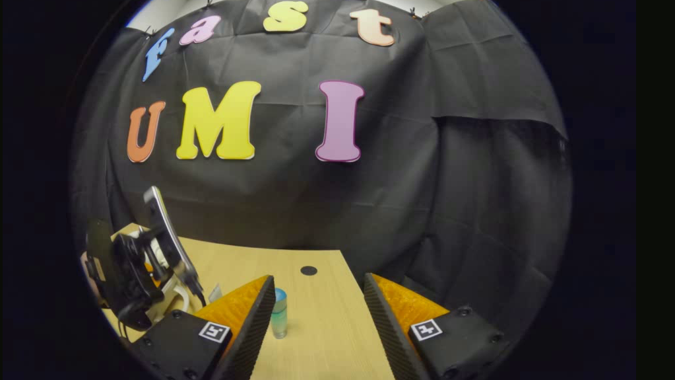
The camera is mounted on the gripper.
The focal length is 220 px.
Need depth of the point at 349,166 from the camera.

About 0.794 metres.

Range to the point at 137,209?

It's about 0.652 metres away.

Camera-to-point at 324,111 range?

It's about 0.731 metres away.

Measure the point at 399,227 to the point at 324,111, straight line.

Estimated: 0.612 metres.

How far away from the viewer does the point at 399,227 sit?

0.903 metres, roughly.

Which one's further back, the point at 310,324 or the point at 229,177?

The farther one is the point at 229,177.

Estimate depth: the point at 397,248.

Looks like 0.930 metres.

